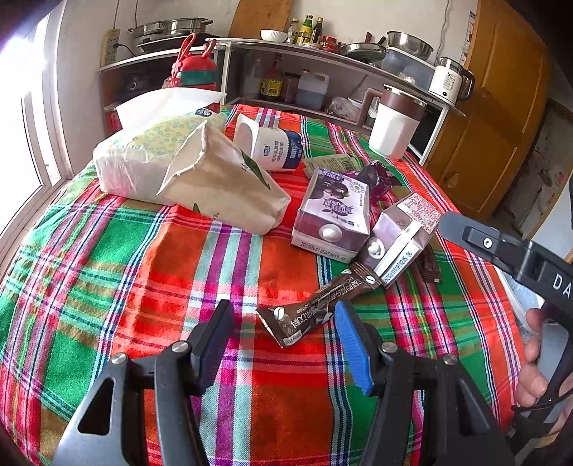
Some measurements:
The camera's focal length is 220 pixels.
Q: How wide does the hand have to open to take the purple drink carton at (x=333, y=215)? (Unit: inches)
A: 1.9 inches
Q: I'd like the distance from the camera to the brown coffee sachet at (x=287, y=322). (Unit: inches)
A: 4.5 inches
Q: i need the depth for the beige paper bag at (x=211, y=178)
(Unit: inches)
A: 5.5 inches
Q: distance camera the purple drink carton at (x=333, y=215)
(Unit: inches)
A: 5.6 inches
